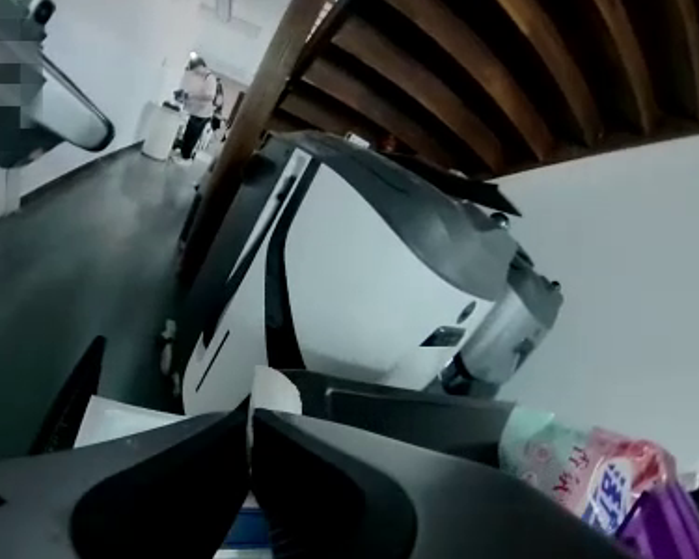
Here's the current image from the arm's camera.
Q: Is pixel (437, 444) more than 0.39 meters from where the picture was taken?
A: No
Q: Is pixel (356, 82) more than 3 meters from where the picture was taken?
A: No
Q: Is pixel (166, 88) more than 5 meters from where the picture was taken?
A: No
